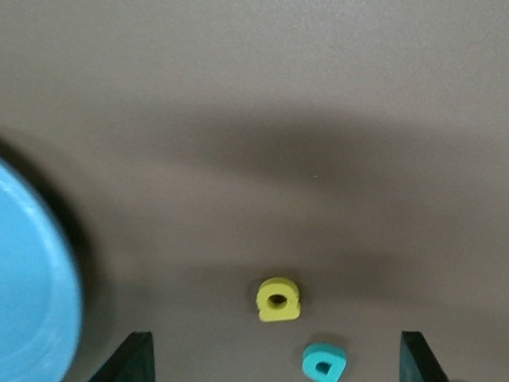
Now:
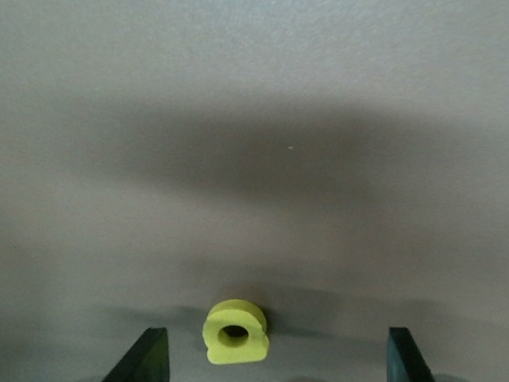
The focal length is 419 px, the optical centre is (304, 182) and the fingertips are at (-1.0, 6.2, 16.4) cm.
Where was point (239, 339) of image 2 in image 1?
[281, 304]
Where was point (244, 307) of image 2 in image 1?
[284, 281]
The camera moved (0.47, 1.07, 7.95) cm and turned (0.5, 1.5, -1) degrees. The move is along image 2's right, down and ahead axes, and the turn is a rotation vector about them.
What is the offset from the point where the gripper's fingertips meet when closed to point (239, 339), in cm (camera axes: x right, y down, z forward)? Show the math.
Same point in image 1: (281, 304)
Lens distortion: small
Without the rotation = (281, 304) rotated by (-0.5, -1.5, 1) degrees = (268, 308)
Disparity in y = 308 − 339 = -31 px
Pixels from centre = 308 − 182 = 126 px
Depth = (focal length × move down − pixels from centre × move ahead) ÷ disparity = (419 × 1.07 − 126 × 7.95) ÷ (-31) = (448.33 − 1001.7) ÷ (-31) = -553.37 ÷ (-31) = 17.9 cm
Right of the camera = (x − centre x) × depth ÷ focal length = (239 − 304) × 17.9 ÷ 419 = -2.8 cm
Down from the camera = (y − centre y) × depth ÷ focal length = (339 − 182) × 17.9 ÷ 419 = 6.7 cm
Offset = (right, down, depth) − fingertips = (-2.8, 6.7, 17.9) − (-1.0, 6.2, 16.4) = (-1.8, 0.5, 1.5) cm
Between the fingers? maybe
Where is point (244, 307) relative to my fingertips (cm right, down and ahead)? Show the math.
Same point in image 1: (284, 281)
Lens distortion: small
Without the rotation = (284, 281) rotated by (-0.5, -1.5, 1) degrees = (271, 285)
Disparity in x = 271 − 244 = 27 px
Pixels from centre = 271 − 304 = -33 px
Depth = (focal length × move right − pixels from centre × move ahead) ÷ disparity = (419 × 0.47 − (-33) × 7.95) ÷ 27 = (196.93 − (-262.35)) ÷ 27 = 459.28 ÷ 27 = 17.0 cm
Right of the camera = (x − centre x) × depth ÷ focal length = (244 − 304) × 17.0 ÷ 419 = -2.4 cm
Down from the camera = (y − centre y) × depth ÷ focal length = (307 − 182) × 17.0 ÷ 419 = 5.1 cm
Offset = (right, down, depth) − fingertips = (-2.4, 5.1, 17.0) − (-1.0, 6.2, 16.4) = (-1.4, -1.1, 0.6) cm
Between the fingers? maybe
